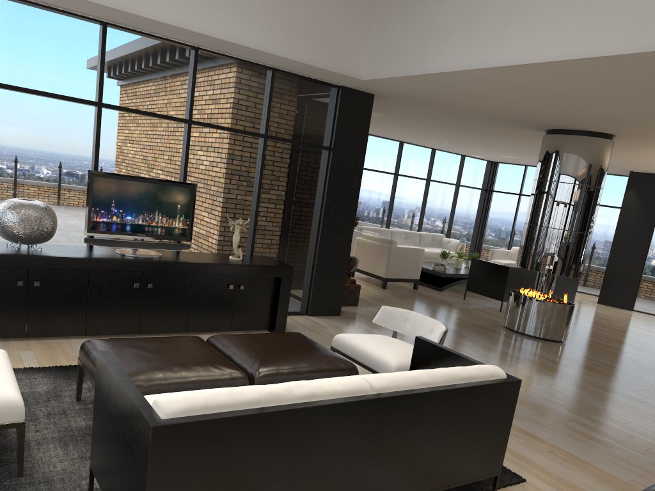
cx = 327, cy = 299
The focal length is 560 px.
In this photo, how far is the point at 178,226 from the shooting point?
5388 mm

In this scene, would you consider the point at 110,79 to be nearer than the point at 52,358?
No

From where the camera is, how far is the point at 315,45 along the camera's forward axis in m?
5.53

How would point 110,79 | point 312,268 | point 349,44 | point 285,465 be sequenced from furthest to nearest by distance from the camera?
point 312,268 → point 349,44 → point 110,79 → point 285,465

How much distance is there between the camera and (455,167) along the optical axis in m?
13.4

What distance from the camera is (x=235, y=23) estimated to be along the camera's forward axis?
505cm

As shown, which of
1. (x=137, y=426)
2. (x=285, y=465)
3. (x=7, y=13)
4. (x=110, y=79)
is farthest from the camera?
(x=110, y=79)

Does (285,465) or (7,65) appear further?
(7,65)

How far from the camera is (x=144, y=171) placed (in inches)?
219

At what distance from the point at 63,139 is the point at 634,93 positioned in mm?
4976

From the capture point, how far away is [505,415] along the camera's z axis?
3086 millimetres

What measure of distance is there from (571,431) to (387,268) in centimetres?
547

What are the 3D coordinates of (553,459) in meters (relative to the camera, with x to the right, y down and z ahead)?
(1.57, 1.11, 3.92)

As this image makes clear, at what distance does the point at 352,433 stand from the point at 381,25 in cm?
468

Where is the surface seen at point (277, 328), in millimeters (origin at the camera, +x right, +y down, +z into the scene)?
(-529, 309, 5946)

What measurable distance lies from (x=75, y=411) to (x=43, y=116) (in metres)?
2.86

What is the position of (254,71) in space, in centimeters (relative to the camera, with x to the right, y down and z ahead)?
(-76, -239, 593)

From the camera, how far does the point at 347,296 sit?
25.8 ft

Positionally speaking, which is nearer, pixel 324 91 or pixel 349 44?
pixel 349 44

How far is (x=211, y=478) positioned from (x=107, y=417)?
2.02 ft

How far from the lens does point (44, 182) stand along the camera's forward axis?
510 cm

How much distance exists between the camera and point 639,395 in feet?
18.8

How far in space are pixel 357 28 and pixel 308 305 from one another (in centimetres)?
314
